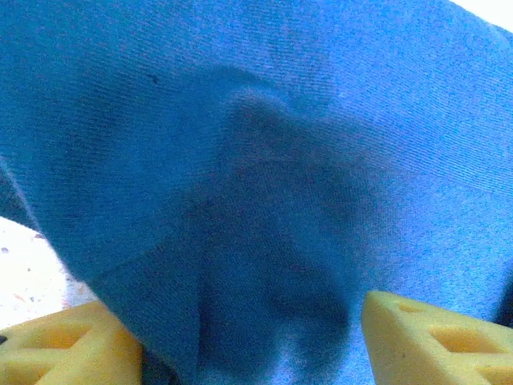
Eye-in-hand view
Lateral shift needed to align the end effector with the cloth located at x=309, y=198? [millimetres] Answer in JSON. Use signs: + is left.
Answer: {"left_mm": -14}
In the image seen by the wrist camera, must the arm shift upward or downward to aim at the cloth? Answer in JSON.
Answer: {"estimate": "up"}
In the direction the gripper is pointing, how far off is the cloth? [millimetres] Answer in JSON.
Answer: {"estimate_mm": 16}
